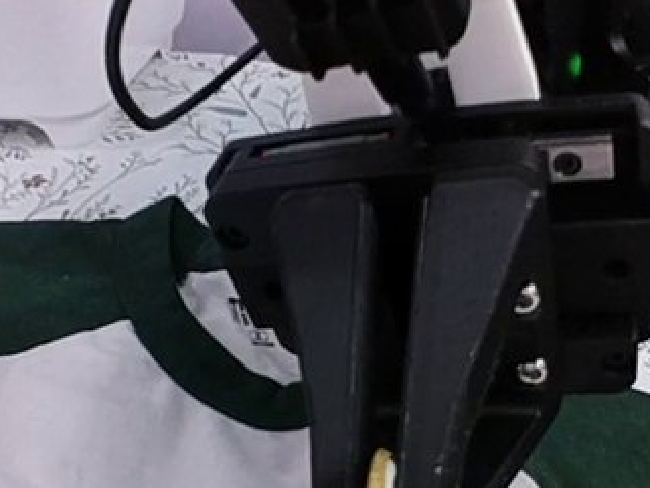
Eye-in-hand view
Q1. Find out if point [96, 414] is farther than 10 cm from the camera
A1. Yep.

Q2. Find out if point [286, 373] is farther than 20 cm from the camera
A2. Yep.

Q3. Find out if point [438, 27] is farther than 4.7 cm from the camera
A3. Yep.

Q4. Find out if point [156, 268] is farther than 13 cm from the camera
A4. Yep.

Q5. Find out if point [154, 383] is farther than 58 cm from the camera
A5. Nope.

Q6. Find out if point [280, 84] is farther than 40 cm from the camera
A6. Yep.

